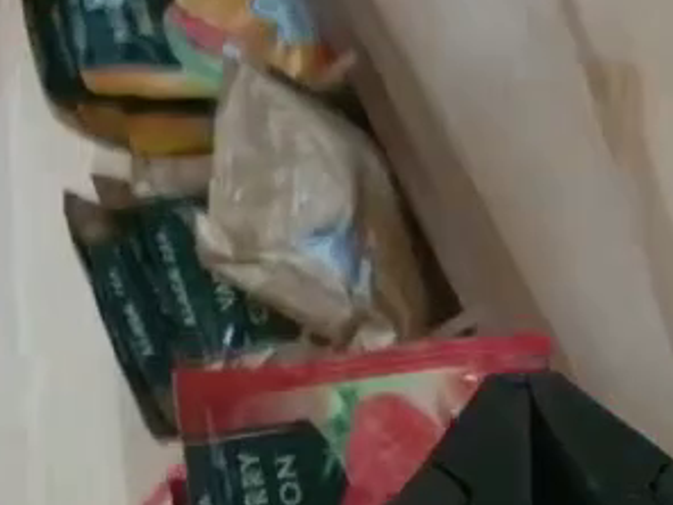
Input: Along the viewing direction, how far away is the spot at column 235, row 385 (metres)? Return JSON.
Output: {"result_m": 0.144}
Input: Could you estimate how far the spot at column 669, row 224 is from the camera (metres)? Return JSON.
Output: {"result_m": 0.184}
Input: Find the distance between the orange-yellow sachet @ column 169, row 21 and the camera. I need it in metres. Return JSON.
Output: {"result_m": 0.201}
Input: Check if the spot at column 503, row 267 is closer to camera than the spot at column 76, row 267. Return JSON.
Output: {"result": true}
Input: Need to know the nearer one: the spot at column 194, row 67 or the spot at column 612, row 483. Return JSON.
Output: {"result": "spot at column 612, row 483"}
Input: Quick one: depth of the spot at column 615, row 321 (metres)? Return JSON.
Output: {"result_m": 0.187}
Input: The orange-yellow sachet @ column 169, row 21 is how far from the spot at column 615, row 321 (metres)? Return JSON.
Output: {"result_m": 0.141}
